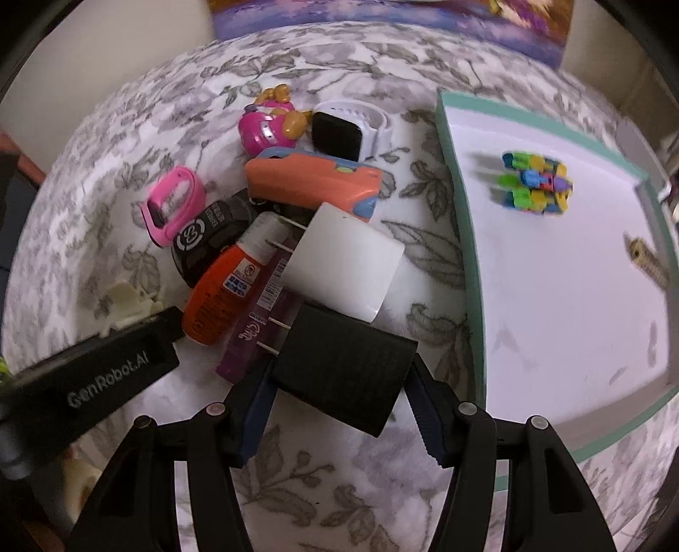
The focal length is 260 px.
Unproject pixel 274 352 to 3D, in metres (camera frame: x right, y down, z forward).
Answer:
(-0.031, 0.030, 0.123)

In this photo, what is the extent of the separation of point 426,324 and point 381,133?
109 millimetres

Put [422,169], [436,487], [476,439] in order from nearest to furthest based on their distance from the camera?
[476,439] → [436,487] → [422,169]

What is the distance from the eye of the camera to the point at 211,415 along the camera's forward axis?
69 mm

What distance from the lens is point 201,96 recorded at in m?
0.193

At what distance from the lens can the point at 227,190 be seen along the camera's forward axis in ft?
0.515

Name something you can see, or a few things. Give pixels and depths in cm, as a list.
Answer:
- green-rimmed tray (461,212): 11.8 cm
- small coloured toy (536,183): 10.2 cm
- white plug (344,268): 10.5 cm
- black plug (344,374): 9.5 cm

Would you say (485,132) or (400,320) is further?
(485,132)

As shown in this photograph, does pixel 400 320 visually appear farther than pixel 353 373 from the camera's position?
Yes

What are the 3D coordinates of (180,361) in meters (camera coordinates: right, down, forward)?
(-0.094, 0.041, 0.131)

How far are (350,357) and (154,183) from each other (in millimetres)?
216

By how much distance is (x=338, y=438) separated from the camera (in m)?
0.115

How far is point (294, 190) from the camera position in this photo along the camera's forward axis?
0.388ft

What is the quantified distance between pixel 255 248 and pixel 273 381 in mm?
62

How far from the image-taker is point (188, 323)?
4.46 inches

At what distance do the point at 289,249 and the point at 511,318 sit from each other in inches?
4.78

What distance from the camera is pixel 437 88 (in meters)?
0.162

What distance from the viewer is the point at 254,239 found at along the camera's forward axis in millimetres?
119
